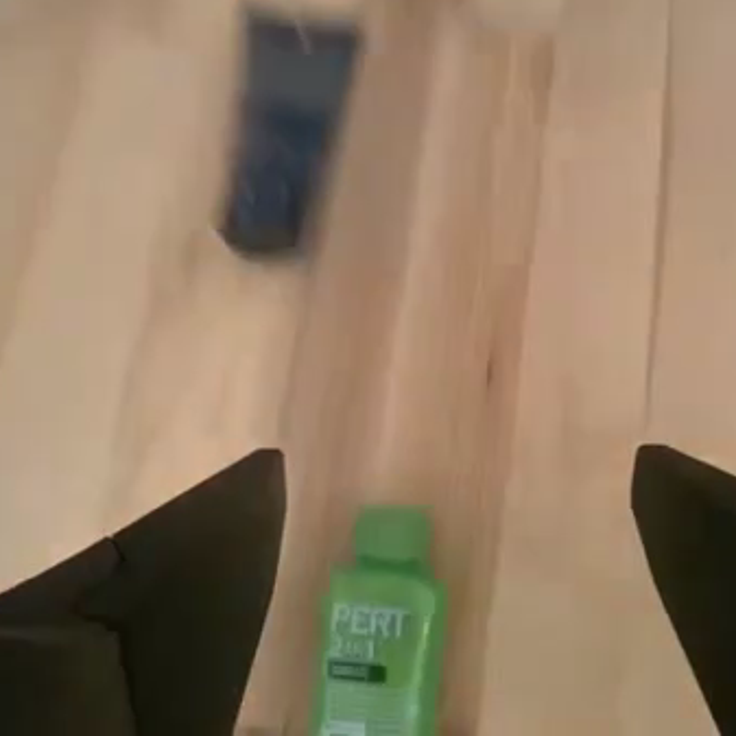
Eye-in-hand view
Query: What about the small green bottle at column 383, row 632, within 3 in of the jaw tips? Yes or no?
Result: No.
